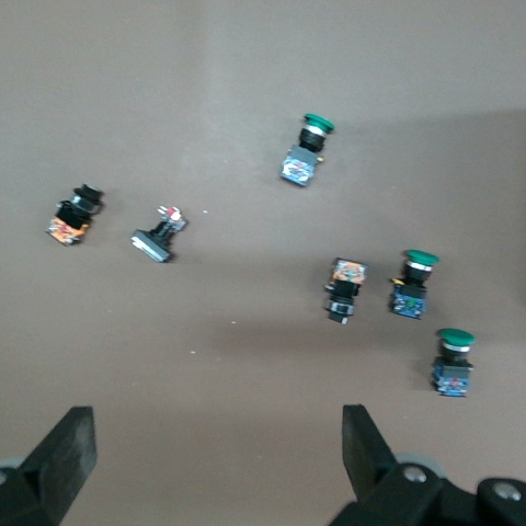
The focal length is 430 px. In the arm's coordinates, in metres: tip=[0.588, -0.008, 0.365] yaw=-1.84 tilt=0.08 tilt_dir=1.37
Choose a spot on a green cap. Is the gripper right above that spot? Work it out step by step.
Green cap: at (455, 336)
Where the gripper would land: (258, 275)
Offset right in the picture ≈ 0.235 m
Offset up in the picture ≈ -0.071 m
Picture right, in the arm's axes = (cos(yaw), sin(yaw)) = (cos(-1.84), sin(-1.84)) = (-0.266, -0.964)
Picture up, in the arm's axes = (-sin(yaw), cos(yaw)) = (0.964, -0.266)
Move = offset right × picture right + offset up × picture up = 0.235 × (-0.266, -0.964) + (-0.071) × (0.964, -0.266) = (-0.131, -0.208) m
New position = tip + move = (0.588, -0.008) + (-0.131, -0.208) = (0.457, -0.216) m
Distance to move = √((-0.131)² + (-0.208)²) = 0.246 m
Lined up (within 0.02 m)? 0.246 ≥ 0.02, so no
